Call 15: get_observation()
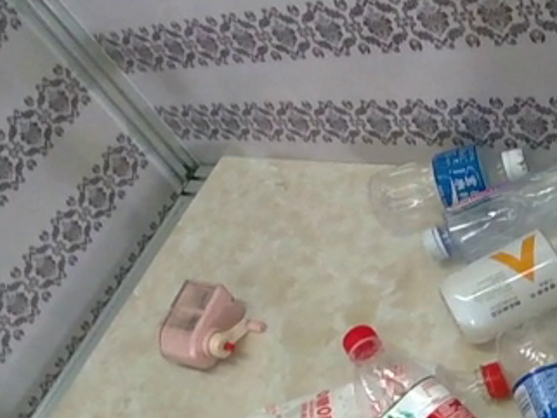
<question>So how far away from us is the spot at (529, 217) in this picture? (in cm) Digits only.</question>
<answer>64.0</answer>
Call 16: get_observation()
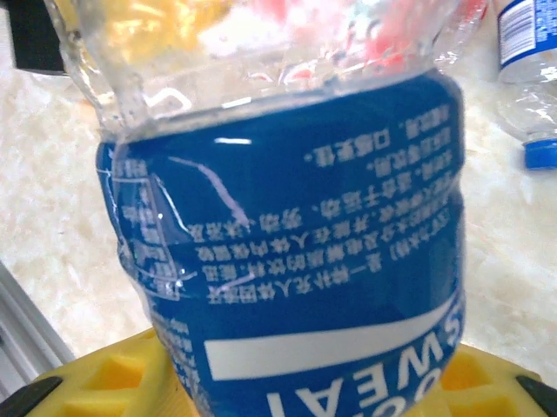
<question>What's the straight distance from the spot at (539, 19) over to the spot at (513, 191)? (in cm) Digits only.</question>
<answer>11.2</answer>
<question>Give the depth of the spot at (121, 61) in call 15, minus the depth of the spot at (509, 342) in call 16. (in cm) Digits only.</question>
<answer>69.9</answer>
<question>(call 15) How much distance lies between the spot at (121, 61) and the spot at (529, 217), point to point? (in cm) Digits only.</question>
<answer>57.7</answer>
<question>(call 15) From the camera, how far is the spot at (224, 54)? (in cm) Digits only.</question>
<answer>81.2</answer>
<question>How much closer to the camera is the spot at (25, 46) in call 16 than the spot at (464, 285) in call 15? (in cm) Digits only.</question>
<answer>46.7</answer>
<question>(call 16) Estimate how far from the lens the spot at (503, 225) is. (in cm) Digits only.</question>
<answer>24.7</answer>
